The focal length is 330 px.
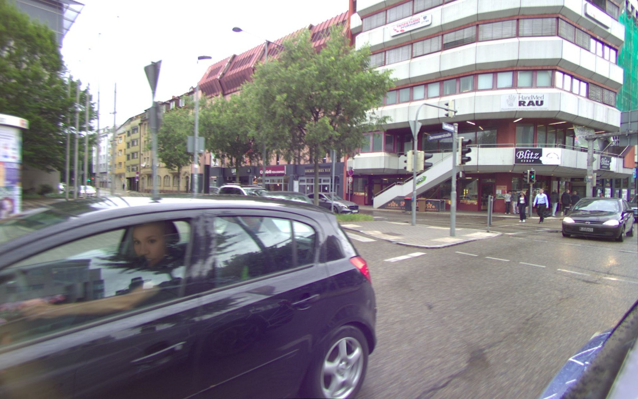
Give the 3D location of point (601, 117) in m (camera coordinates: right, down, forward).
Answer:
(21.93, -5.72, 25.20)

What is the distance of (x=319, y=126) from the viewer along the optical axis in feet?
46.3

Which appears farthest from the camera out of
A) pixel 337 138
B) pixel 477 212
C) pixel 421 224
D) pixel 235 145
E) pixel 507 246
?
pixel 477 212

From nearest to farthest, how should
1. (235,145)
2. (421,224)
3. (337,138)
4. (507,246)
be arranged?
(507,246) < (421,224) < (337,138) < (235,145)

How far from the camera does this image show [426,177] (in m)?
26.2

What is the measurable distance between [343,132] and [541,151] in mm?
15451

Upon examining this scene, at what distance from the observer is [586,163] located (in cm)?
2421

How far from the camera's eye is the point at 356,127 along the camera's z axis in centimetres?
1544

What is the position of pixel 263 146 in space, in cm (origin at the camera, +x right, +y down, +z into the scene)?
(-307, -281, 1962)

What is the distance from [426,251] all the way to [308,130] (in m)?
10.2

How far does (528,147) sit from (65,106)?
30461mm

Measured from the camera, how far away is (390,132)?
29359mm

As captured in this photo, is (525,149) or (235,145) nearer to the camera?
(235,145)

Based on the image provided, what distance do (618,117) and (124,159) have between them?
3453 inches

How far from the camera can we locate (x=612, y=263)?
7030 mm

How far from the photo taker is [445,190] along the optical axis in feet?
93.8

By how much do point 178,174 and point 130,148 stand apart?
24659 mm

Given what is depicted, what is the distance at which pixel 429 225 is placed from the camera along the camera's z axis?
13.9 metres

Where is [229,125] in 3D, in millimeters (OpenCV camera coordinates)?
(-5185, -4092, 20102)

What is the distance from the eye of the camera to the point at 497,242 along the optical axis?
9751 millimetres

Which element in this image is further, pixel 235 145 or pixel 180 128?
pixel 180 128

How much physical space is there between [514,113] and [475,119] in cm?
259

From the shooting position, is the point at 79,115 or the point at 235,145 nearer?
the point at 235,145
